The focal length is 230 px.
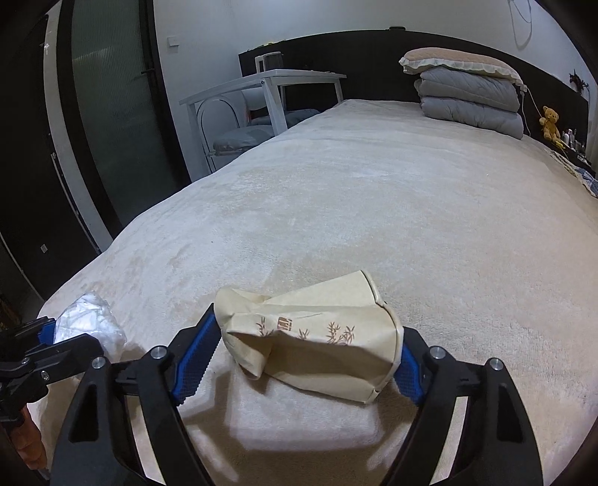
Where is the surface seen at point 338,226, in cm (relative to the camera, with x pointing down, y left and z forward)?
(-2.1, -4.1, 22.0)

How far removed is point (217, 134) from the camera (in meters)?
1.235

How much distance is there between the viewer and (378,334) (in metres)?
0.081

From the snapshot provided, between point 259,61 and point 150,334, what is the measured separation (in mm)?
1803

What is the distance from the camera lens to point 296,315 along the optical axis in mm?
92

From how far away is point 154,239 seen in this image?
0.244 m

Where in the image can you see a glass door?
[112, 112]

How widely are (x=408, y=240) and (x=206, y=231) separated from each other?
20.4cm

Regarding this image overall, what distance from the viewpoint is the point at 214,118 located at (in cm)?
117.7

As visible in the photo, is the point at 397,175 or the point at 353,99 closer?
the point at 397,175

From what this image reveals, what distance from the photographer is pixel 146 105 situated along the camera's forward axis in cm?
98.8

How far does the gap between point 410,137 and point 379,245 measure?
1.509 ft

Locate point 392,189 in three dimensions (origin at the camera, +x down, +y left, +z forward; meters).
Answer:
(-0.075, -0.124, 0.268)

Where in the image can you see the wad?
(90,322)

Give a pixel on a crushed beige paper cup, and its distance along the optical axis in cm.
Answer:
(318, 348), 8.8 cm

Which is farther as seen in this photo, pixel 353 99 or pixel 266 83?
pixel 353 99

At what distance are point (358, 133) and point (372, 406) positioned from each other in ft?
1.924

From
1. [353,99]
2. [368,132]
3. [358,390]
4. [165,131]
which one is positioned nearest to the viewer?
[358,390]

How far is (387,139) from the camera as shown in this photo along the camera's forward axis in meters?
0.471

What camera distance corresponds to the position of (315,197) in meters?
0.271
